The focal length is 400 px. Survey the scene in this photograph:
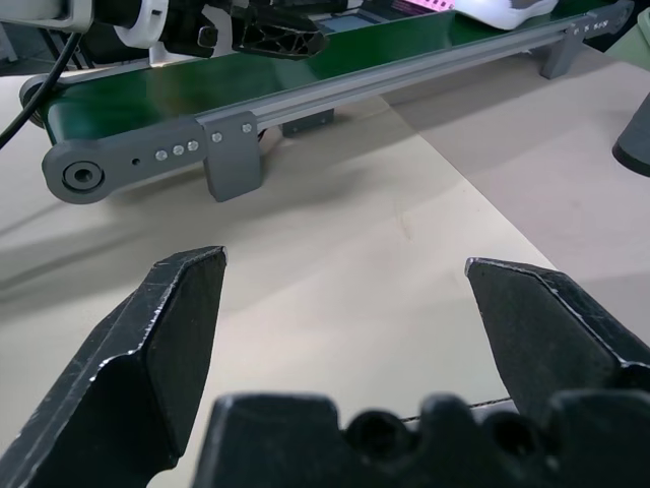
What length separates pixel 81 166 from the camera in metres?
0.234

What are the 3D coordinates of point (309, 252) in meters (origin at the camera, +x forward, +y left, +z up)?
(0.282, 0.009, -0.007)

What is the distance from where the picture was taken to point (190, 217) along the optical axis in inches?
11.84

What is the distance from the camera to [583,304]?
0.068 meters

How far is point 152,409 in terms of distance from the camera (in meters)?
0.060

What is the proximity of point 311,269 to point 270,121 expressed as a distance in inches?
4.71

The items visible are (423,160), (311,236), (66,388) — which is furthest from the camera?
(423,160)

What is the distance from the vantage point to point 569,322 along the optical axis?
67 millimetres

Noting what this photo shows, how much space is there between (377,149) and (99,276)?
25.6cm

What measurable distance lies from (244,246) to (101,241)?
99mm

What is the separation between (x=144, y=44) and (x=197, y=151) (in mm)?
72

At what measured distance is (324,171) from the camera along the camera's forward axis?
35.3 cm

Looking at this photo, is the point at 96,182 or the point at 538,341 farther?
the point at 96,182

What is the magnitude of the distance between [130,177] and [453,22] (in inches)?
15.08

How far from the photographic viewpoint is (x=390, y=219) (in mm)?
313

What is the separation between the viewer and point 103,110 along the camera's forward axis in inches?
10.63

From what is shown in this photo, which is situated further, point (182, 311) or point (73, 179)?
point (73, 179)

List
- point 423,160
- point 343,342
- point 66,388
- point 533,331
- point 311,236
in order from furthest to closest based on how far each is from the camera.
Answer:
point 423,160 > point 311,236 > point 343,342 > point 533,331 > point 66,388

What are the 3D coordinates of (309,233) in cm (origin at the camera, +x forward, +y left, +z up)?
(29.6, 0.9, 0.7)

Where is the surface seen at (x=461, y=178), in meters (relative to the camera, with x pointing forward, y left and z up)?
(0.356, -0.123, 0.056)

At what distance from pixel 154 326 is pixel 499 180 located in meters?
0.353

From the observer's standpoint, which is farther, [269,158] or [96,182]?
[269,158]

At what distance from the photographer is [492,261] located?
9.4 cm
